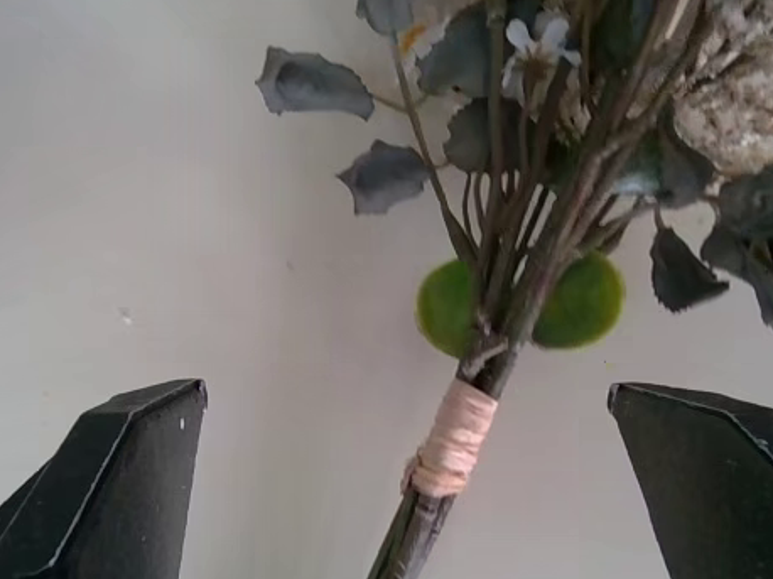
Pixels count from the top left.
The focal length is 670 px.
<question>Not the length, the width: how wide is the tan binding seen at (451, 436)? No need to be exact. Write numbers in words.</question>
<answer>One centimetre</answer>
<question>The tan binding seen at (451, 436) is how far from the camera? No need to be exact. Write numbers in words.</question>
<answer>Fifteen centimetres</answer>
